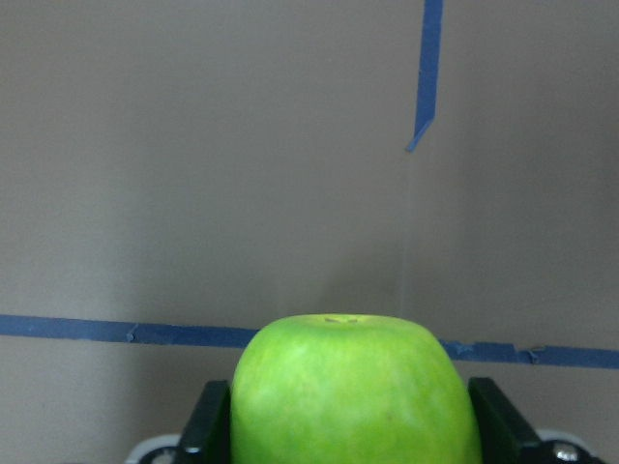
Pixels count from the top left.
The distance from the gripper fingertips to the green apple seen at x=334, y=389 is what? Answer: 0.008 m
